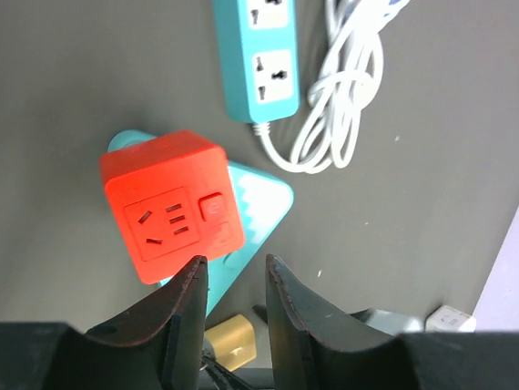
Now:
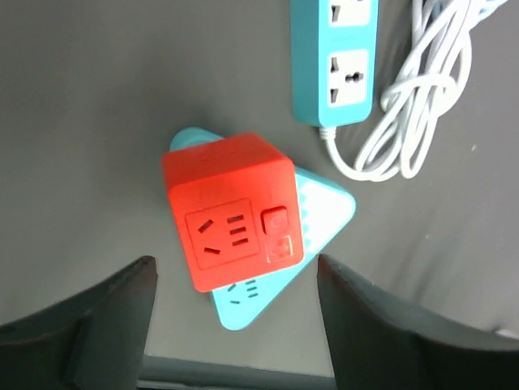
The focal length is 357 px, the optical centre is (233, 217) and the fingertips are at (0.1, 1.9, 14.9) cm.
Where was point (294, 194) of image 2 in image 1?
[228, 180]
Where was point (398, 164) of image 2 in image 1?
[330, 156]
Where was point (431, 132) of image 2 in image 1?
[356, 124]
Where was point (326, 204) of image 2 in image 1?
[266, 195]
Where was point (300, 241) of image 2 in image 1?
[239, 227]
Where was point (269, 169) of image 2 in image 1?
[202, 158]
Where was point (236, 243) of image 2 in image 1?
[177, 232]
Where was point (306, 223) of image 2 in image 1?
[248, 214]
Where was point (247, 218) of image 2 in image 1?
[185, 206]
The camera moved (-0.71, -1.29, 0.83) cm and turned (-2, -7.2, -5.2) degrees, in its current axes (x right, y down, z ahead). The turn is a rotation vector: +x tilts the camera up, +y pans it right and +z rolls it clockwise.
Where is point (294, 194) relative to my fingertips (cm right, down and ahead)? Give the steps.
Match in image 1: (228, 180)
Lens distortion: small
With the camera's turn undone = (228, 180) rotated by (2, 7.2, 5.2) degrees = (277, 169)
Shift in y = 169 − 194 = -25 px
Pixels from centre = 169 − 217 = -48 px
Depth = (focal length × move down − pixels from centre × move ahead) / shift = (357 × (-1.29) − (-48) × 0.83) / (-25) = (-460.53 − (-39.84)) / (-25) = -420.69 / (-25) = 16.8 cm
Right of the camera = (x − centre x) × depth / focal length = (294 − 233) × 16.8 / 357 = 2.9 cm
Down from the camera = (y − centre y) × depth / focal length = (194 − 217) × 16.8 / 357 = -1.1 cm
From the fingertips = (right, down, depth) − fingertips = (2.9, -1.1, 16.8) − (0.1, 1.9, 14.9) = (2.8, -3.0, 1.9) cm
If I closed now, would that point be between the fingertips? no
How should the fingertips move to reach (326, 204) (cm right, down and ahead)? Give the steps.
Match in image 1: (266, 195)
Lens distortion: small
With the camera's turn undone = (266, 195) rotated by (2, 7.2, 5.2) degrees = (315, 187)
Shift in y = 187 − 204 = -17 px
Pixels from centre = 187 − 217 = -30 px
Depth = (focal length × move down − pixels from centre × move ahead) / shift = (357 × (-1.29) − (-30) × 0.83) / (-17) = (-460.53 − (-24.9)) / (-17) = -435.63 / (-17) = 25.6 cm
Right of the camera = (x − centre x) × depth / focal length = (326 − 233) × 25.6 / 357 = 6.7 cm
Down from the camera = (y − centre y) × depth / focal length = (204 − 217) × 25.6 / 357 = -0.9 cm
From the fingertips = (right, down, depth) − fingertips = (6.7, -0.9, 25.6) − (0.1, 1.9, 14.9) = (6.6, -2.8, 10.7) cm
If I closed now, would that point be between the fingertips? no
